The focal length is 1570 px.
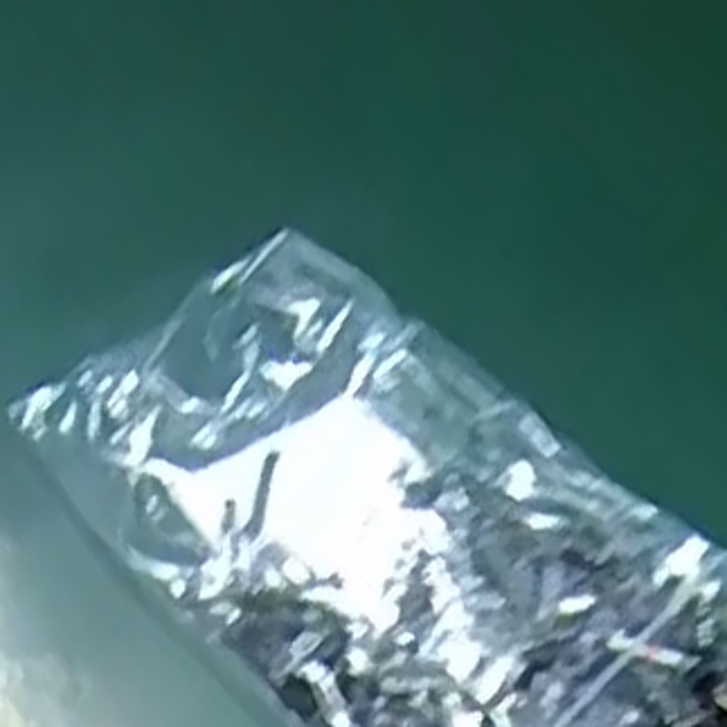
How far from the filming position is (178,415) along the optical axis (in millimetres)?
339

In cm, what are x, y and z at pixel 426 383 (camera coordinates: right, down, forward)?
(1.3, 0.4, 33.7)

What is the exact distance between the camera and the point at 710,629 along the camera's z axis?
31.7 cm

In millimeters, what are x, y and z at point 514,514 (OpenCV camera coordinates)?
(31, 31, 323)

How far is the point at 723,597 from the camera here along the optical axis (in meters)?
0.326

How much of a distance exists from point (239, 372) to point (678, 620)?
0.105m

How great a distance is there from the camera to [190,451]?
0.334 meters

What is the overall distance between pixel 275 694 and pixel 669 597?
82 millimetres

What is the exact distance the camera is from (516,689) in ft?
0.975

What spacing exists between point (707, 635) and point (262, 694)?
89mm

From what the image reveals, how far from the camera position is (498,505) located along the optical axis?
1.062 feet

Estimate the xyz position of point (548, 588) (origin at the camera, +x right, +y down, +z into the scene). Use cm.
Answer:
(3.7, 4.5, 31.3)

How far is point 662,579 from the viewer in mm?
324

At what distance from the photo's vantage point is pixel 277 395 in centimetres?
34.0

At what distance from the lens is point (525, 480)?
32.7cm
